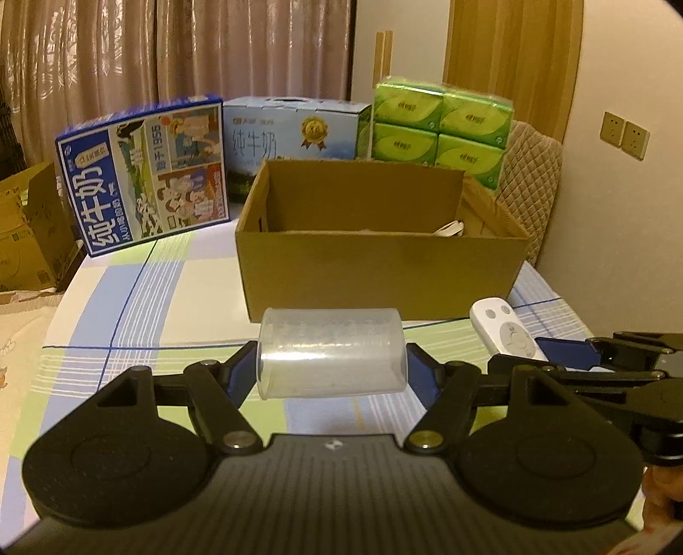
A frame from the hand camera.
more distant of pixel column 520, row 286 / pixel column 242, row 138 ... pixel column 242, row 138
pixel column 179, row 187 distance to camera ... 46cm
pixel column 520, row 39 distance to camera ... 55cm
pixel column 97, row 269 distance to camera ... 42cm
